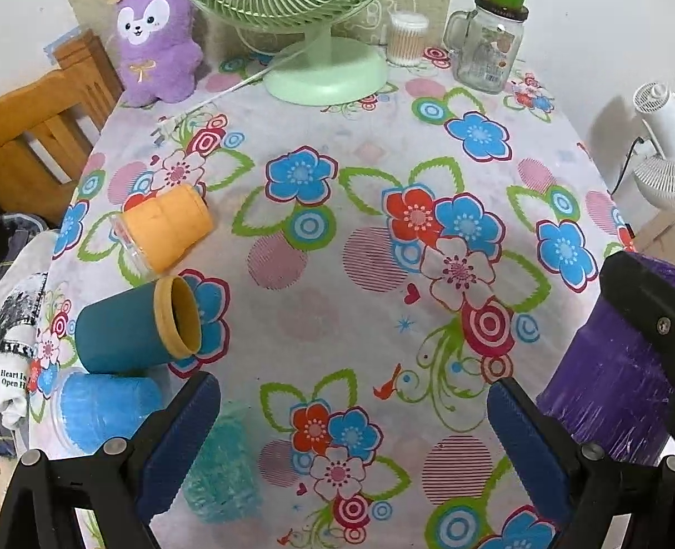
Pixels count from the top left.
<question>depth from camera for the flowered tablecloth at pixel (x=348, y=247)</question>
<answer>30.4 cm</answer>
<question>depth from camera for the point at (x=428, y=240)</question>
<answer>30.5 cm</answer>
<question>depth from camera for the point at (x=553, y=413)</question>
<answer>11.7 cm</answer>
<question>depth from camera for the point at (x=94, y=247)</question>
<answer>31.7 cm</answer>
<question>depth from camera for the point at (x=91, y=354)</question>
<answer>22.0 cm</answer>
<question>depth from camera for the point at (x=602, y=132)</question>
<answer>61.5 cm</answer>
